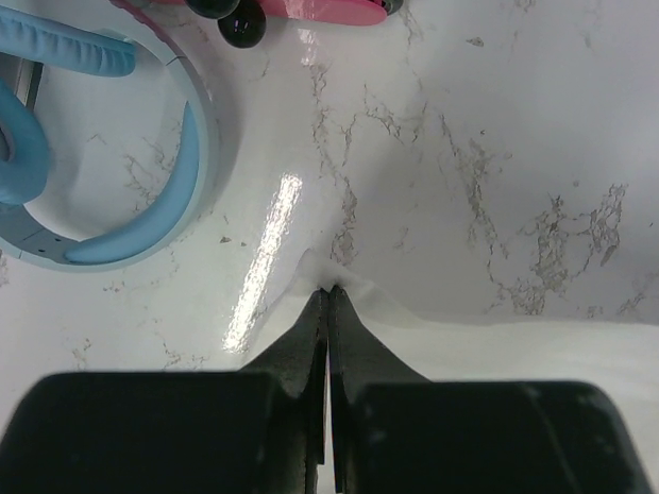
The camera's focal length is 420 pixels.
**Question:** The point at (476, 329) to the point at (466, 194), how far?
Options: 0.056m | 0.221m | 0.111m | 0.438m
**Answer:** 0.111m

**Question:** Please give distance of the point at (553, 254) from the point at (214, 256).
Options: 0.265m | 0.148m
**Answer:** 0.265m

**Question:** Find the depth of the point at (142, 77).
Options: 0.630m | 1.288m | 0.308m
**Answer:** 0.308m

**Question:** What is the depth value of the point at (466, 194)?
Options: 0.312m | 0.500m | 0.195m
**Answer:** 0.312m

